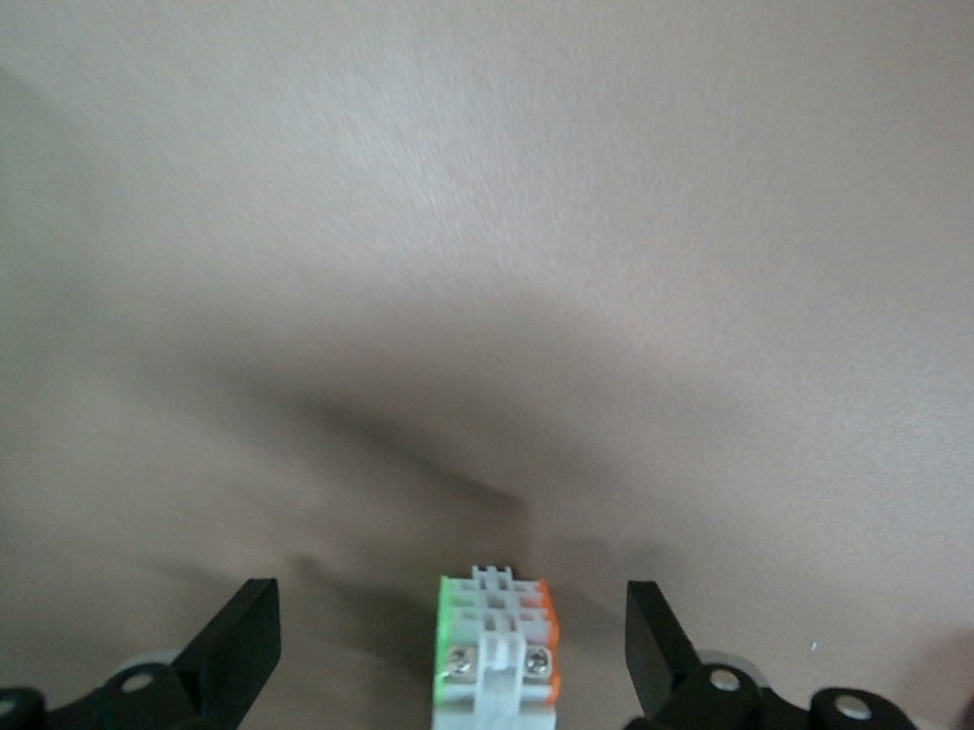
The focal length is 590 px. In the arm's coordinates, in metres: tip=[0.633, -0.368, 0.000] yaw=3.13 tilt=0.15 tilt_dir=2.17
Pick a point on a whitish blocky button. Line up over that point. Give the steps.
Whitish blocky button: at (496, 663)
Where the gripper would land: (454, 594)
Error right in the picture ≈ 0.009 m
Error up in the picture ≈ -0.009 m
Picture right, in the arm's axes = (cos(yaw), sin(yaw)) = (cos(3.13), sin(3.13)) = (-1.000, 0.012)
Picture up, in the arm's axes = (-sin(yaw), cos(yaw)) = (-0.012, -1.000)
Move = error right · picture right + error up · picture up = 0.009 · (-1.000, 0.012) + (-0.009) · (-0.012, -1.000) = (-0.009, 0.009) m
Target = tip + move = (0.633, -0.368) + (-0.009, 0.009) = (0.624, -0.359) m
Length of the move = √((-0.009)² + 0.009²) = 0.013 m
Already lined up (within 0.02 m)? 0.013 < 0.02, so yes
